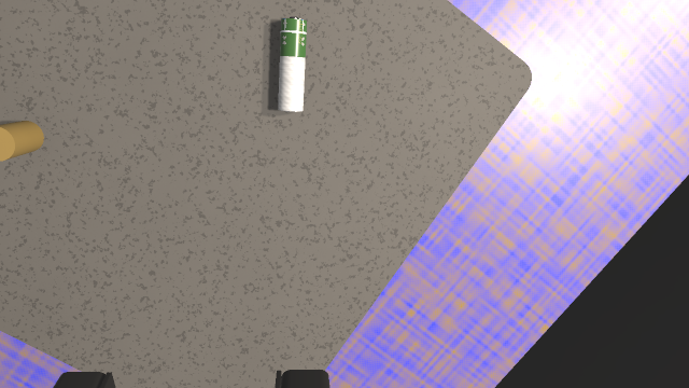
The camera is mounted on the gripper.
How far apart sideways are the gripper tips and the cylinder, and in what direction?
From here, 13.2 cm to the left.

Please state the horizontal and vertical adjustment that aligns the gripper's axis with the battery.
Slide 0.6 cm to the right and 0.0 cm up.

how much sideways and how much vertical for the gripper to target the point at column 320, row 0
2.2 cm to the right and 2.9 cm up, roughly.

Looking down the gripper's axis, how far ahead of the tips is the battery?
The battery: 21.8 cm.

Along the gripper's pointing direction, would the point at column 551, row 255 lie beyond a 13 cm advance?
yes

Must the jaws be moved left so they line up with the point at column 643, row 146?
no

